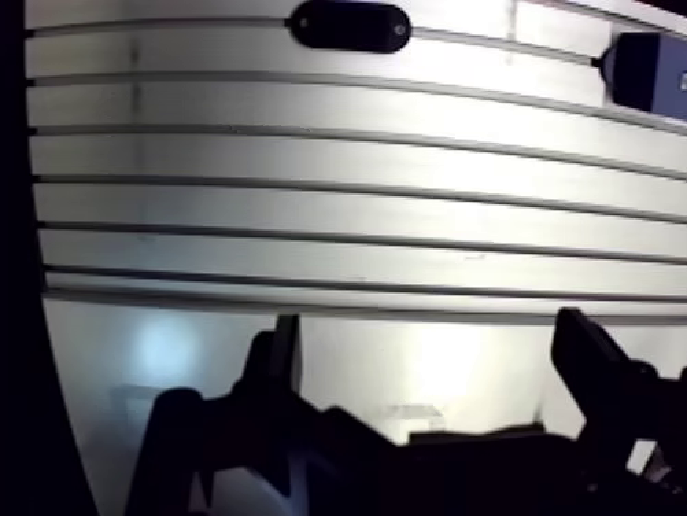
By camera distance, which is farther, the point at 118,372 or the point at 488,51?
the point at 118,372

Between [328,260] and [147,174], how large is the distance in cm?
19.6

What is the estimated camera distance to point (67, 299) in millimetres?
511

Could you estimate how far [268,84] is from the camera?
0.451m

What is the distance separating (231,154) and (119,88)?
12.7 centimetres

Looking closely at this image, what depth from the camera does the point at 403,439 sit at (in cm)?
59.2

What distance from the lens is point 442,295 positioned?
1.762ft

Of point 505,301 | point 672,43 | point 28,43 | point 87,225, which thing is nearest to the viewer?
point 672,43

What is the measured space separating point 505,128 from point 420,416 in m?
0.329

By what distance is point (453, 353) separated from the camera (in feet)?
1.806

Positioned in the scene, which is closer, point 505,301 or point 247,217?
point 247,217

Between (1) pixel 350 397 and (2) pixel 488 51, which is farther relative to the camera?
(1) pixel 350 397

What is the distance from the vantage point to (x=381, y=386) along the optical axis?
0.562 metres

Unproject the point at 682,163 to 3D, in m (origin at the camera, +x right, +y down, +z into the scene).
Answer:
(0.374, -0.104, 0.487)

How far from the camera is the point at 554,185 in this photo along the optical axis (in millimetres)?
495

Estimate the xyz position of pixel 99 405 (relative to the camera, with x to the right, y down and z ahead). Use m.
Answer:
(-0.291, 0.176, 0.562)

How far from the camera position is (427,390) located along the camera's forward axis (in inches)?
22.34

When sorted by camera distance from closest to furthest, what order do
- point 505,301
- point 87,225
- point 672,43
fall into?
1. point 672,43
2. point 87,225
3. point 505,301

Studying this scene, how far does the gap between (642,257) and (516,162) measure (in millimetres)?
202

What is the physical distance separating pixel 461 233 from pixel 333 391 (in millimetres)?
219

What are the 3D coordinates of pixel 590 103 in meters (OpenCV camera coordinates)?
(0.244, -0.153, 0.463)

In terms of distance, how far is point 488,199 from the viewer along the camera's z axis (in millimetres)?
503

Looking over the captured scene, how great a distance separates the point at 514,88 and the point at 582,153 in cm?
9.8
